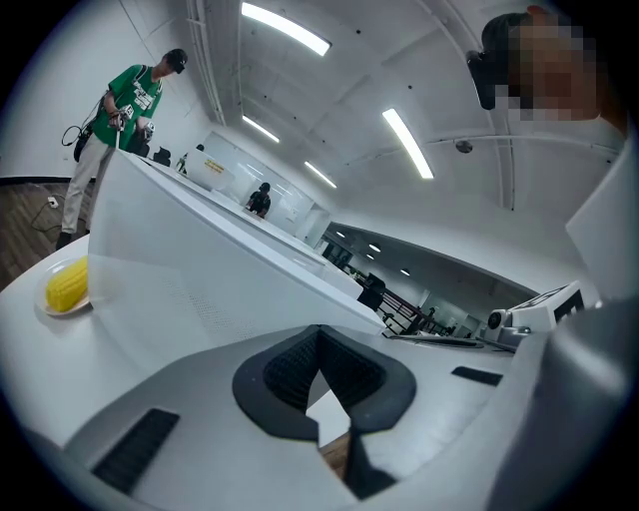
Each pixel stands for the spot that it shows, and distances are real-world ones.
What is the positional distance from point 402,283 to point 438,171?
537.3cm

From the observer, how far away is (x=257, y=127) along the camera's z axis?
325.9 centimetres

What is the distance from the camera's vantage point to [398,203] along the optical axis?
12.019ft

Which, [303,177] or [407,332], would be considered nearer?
[407,332]

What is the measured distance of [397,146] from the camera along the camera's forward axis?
2.688 metres

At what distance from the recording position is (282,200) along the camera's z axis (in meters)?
5.013

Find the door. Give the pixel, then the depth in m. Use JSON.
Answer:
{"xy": [211, 280], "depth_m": 0.103}

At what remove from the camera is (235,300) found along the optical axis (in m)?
0.105

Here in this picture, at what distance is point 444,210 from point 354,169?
298.7 centimetres

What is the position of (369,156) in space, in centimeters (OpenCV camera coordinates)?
(139.6, -260.0, 354.9)

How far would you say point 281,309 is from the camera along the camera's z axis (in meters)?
0.110

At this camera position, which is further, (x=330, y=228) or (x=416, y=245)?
(x=330, y=228)

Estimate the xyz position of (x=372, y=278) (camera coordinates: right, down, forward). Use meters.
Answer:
(0.738, 0.358, 1.948)

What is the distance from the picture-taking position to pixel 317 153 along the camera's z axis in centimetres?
456.2

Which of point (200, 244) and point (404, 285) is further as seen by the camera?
point (404, 285)

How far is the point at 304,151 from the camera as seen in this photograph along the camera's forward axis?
15.518 ft

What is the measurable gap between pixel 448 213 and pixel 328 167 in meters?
3.946

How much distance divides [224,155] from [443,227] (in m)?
6.293
